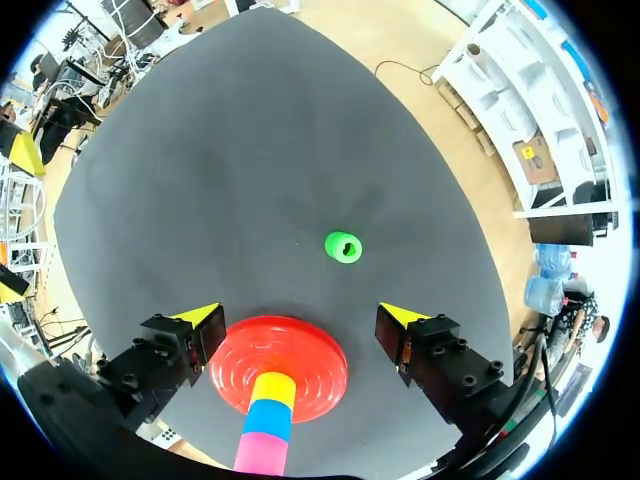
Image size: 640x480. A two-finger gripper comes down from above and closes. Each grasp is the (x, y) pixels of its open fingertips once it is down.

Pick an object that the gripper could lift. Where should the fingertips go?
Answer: [[330, 267], [349, 223]]

